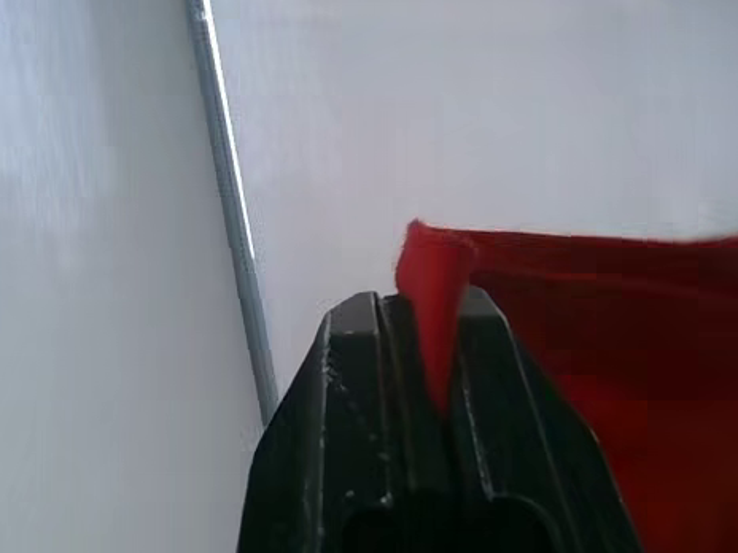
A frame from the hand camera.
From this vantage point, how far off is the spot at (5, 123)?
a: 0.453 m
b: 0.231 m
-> a
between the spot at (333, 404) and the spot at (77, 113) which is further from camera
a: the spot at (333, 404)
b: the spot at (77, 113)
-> b
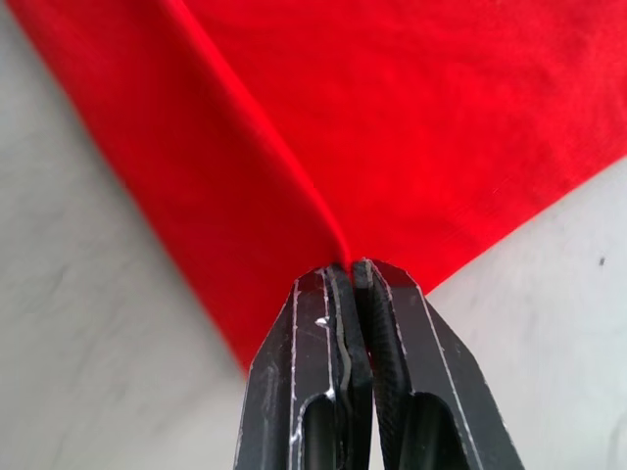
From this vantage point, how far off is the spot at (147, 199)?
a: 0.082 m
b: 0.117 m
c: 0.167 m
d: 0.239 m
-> b
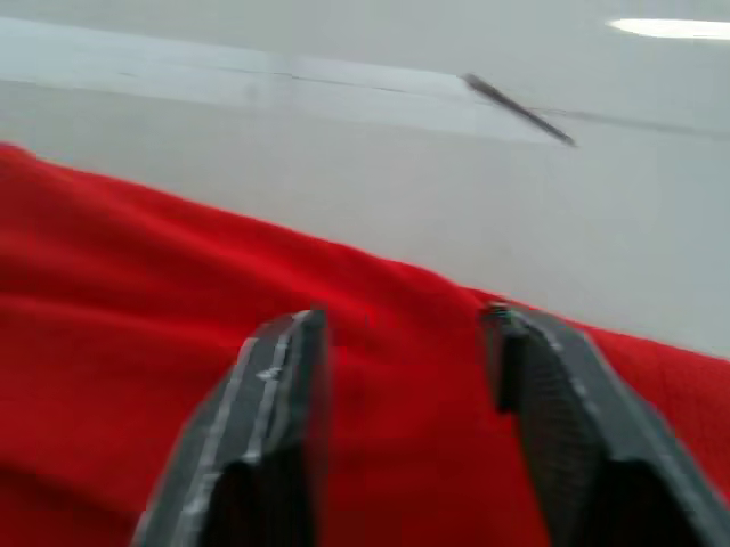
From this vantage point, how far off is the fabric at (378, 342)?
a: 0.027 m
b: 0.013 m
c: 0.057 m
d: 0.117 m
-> d
